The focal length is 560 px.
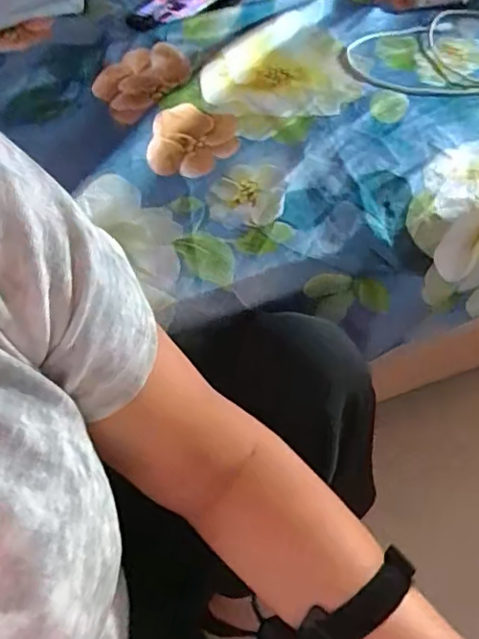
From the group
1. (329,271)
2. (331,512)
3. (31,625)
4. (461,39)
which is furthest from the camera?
(461,39)

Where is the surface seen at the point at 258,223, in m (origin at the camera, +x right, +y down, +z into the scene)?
(0.016, -0.082, 0.477)

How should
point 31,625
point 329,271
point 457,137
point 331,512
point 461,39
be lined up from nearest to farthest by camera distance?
1. point 31,625
2. point 331,512
3. point 329,271
4. point 457,137
5. point 461,39

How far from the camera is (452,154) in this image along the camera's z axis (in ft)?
1.653

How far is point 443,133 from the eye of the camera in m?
0.524

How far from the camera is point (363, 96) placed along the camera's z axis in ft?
1.895

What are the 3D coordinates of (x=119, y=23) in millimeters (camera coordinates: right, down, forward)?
(-147, -363, 691)

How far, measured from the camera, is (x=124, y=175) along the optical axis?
1.732ft

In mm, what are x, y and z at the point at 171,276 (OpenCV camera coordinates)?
(-55, -35, 461)

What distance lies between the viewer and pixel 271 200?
48.7 centimetres

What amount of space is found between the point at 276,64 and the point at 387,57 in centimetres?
12.6

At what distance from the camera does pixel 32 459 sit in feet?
0.715

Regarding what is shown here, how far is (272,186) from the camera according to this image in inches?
19.58

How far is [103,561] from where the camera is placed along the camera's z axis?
23.8 centimetres

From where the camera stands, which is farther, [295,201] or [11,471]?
[295,201]

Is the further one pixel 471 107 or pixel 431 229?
pixel 471 107

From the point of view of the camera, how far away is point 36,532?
207 mm

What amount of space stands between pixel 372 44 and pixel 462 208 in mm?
293

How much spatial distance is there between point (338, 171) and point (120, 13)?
0.406m

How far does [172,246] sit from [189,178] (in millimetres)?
83

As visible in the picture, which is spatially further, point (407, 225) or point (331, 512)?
point (407, 225)

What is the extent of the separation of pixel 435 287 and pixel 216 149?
24.2cm

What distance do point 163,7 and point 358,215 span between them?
0.408m
